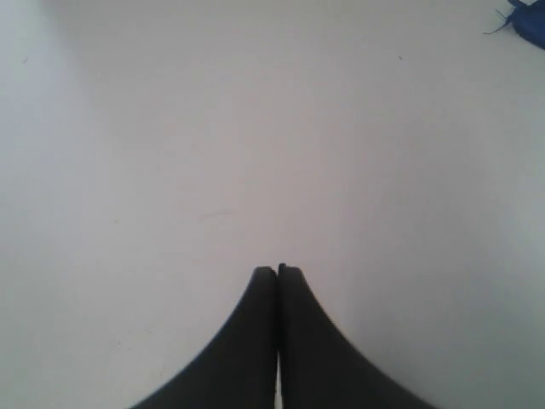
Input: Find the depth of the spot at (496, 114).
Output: About 0.322 metres from the camera.
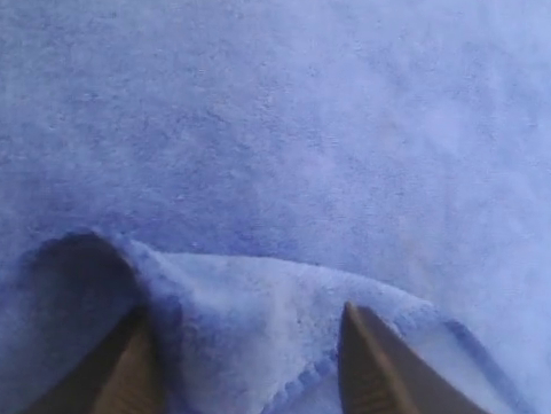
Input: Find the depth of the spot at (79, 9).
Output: About 0.123 metres from the camera.
